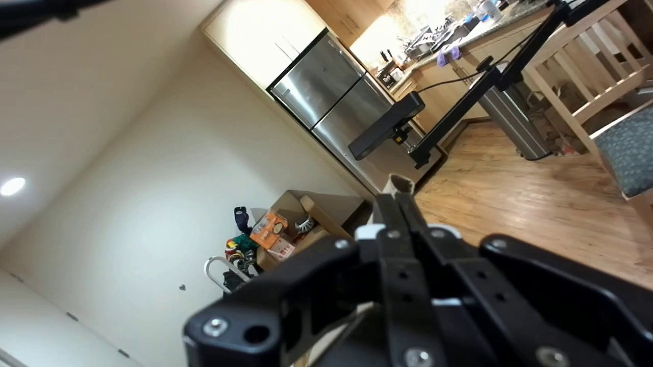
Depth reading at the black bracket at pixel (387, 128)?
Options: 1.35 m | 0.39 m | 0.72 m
0.72 m
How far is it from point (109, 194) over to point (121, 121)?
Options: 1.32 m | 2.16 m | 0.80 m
0.80 m
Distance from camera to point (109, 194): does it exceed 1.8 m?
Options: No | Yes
Yes
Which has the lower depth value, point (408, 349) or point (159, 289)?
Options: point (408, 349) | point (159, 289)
point (408, 349)
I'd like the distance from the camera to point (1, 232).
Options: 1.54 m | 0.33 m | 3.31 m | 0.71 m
3.31 m
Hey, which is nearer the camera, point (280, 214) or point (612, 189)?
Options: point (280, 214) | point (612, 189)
point (612, 189)
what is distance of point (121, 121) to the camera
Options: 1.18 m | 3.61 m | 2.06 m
3.61 m
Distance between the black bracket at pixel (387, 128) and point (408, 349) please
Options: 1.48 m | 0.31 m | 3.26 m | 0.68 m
0.68 m
